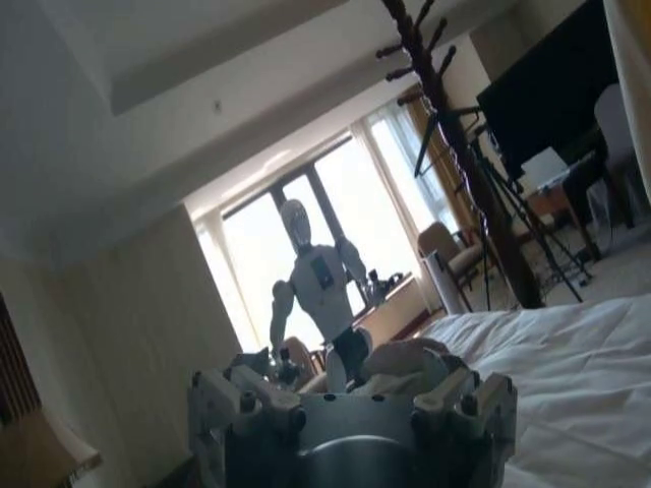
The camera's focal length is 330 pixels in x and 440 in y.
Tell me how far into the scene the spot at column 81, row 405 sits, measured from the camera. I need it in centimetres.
256.7 cm
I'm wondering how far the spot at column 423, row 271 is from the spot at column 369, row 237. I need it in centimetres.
87.3 cm
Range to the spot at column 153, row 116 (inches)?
99.4 in
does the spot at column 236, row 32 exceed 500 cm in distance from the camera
Nope
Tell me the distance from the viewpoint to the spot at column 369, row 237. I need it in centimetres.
498.6 cm
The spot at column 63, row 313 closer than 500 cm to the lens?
Yep
